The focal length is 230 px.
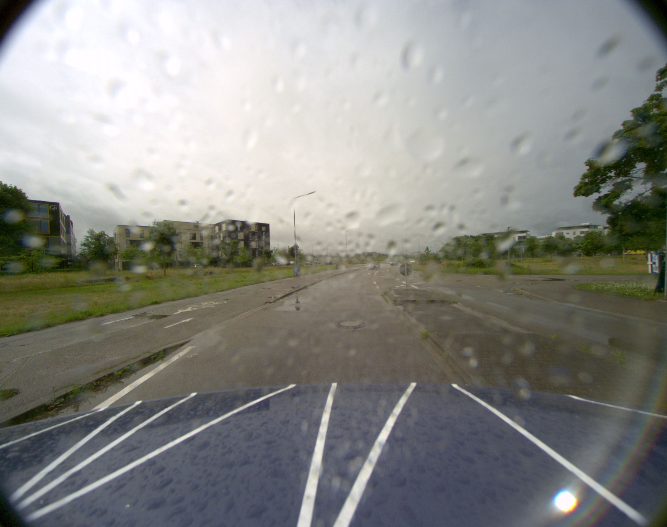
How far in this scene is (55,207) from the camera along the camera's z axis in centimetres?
5092

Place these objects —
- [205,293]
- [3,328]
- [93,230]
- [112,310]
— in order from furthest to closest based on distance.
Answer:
1. [93,230]
2. [205,293]
3. [112,310]
4. [3,328]

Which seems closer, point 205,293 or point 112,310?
point 112,310

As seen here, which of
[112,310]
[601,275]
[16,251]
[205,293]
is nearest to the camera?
[112,310]

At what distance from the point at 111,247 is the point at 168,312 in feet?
121

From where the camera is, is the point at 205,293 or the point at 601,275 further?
the point at 601,275

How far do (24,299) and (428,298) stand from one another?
64.4 feet

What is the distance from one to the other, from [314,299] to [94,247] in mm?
38583

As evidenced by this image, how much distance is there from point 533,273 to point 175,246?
1521 inches

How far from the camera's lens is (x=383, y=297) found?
10153 millimetres

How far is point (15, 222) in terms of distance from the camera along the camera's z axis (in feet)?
48.3

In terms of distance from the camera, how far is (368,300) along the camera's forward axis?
987cm

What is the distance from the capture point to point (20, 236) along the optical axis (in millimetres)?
15246

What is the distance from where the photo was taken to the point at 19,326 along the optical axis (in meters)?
6.23

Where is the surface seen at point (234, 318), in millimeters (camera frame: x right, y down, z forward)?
(-2987, 1571, 6976)

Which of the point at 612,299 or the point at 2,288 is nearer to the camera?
the point at 612,299

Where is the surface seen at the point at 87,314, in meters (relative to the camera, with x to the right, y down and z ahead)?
(-7.78, 1.51, 7.37)

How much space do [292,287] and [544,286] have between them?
14965mm

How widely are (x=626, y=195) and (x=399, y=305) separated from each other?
13.7 metres

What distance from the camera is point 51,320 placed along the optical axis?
22.1ft

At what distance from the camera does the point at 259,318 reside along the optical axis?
6964mm

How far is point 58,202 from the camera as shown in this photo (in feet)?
168

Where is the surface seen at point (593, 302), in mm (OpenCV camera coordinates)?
(8896, 1247, 8052)
